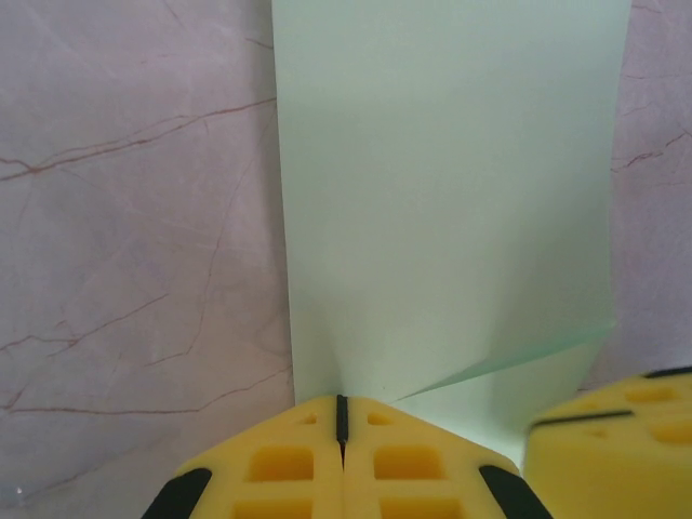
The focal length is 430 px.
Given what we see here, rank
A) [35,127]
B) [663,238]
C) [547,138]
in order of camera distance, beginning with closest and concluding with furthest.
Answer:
[35,127] → [547,138] → [663,238]

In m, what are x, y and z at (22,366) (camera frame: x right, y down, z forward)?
(-0.053, 0.018, 0.070)

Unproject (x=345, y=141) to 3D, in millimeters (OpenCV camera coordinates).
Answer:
(1, -24, 86)

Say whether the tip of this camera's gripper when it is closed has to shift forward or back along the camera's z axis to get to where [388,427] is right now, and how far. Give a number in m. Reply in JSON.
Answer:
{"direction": "back", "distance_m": 0.017}

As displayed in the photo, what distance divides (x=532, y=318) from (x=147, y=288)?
9.5 centimetres

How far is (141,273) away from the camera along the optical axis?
2.97 inches

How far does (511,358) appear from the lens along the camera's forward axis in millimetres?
114

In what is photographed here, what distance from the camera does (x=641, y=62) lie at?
4.63 inches

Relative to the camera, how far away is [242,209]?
0.081 meters

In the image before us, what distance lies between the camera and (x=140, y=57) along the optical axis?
0.232 feet

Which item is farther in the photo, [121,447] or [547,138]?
[547,138]

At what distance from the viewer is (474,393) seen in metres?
0.110

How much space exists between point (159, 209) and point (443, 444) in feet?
0.207

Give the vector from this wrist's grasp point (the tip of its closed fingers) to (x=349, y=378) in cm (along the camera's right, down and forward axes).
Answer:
(0.1, -0.9, 0.2)

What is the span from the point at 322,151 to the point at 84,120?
42mm

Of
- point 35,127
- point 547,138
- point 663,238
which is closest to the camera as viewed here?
point 35,127

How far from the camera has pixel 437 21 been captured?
0.088 meters

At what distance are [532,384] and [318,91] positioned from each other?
0.096m

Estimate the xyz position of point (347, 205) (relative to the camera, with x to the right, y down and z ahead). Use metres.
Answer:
(0.002, -0.011, 0.088)

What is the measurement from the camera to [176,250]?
0.253 feet

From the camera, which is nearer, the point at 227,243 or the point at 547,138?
the point at 227,243

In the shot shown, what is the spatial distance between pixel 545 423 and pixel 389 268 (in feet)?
0.166

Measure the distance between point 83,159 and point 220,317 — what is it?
3.6cm

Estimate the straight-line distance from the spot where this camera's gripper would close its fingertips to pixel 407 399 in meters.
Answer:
0.018

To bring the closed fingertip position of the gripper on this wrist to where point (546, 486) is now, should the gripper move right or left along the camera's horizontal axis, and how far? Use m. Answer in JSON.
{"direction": "right", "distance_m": 0.044}

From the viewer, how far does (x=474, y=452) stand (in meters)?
0.066

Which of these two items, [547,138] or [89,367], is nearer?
[89,367]
